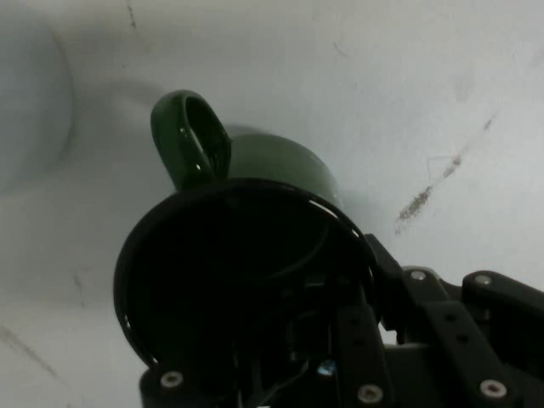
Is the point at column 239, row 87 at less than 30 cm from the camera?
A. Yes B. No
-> A
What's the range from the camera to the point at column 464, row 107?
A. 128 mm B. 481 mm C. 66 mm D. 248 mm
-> D
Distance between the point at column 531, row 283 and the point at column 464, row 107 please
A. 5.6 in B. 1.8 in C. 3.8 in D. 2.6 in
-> C
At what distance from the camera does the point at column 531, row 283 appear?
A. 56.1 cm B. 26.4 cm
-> B
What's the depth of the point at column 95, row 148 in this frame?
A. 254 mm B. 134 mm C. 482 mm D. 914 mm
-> A
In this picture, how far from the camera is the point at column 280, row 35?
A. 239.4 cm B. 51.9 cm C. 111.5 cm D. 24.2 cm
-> D
